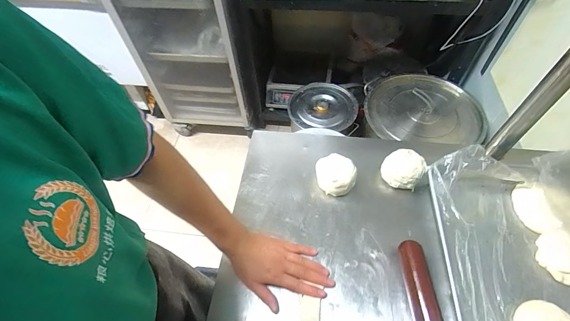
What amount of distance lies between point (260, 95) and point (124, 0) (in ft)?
2.548

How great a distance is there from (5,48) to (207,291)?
62.8 centimetres

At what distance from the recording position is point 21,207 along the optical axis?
161mm

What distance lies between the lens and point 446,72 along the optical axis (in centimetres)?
128.8

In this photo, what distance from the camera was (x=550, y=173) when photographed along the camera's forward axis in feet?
1.728

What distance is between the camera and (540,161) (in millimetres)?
525

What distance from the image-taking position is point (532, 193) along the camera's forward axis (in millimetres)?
531

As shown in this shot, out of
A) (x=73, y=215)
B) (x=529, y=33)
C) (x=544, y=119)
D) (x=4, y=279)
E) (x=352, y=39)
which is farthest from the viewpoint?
(x=352, y=39)

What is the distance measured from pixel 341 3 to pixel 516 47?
644mm

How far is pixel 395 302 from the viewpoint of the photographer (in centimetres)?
45.6

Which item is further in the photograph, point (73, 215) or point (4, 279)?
point (73, 215)

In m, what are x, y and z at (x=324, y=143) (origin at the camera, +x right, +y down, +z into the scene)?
(0.087, -0.037, 0.640)

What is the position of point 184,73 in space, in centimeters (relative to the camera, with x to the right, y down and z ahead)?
(-50.6, -43.5, 144.5)

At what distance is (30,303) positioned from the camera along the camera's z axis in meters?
0.154

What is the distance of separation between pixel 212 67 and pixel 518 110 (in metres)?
1.192

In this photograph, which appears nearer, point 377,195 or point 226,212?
point 226,212

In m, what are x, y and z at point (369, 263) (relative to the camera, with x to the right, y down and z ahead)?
(0.144, 0.177, 0.493)

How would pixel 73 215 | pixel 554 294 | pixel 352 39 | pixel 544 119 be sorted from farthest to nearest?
pixel 352 39 > pixel 544 119 > pixel 554 294 > pixel 73 215

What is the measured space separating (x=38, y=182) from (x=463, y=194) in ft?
1.990

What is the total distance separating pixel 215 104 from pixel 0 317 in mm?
1495

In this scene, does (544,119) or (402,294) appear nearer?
(402,294)

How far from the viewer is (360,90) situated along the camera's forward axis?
1.509 metres

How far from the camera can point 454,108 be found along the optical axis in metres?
1.278
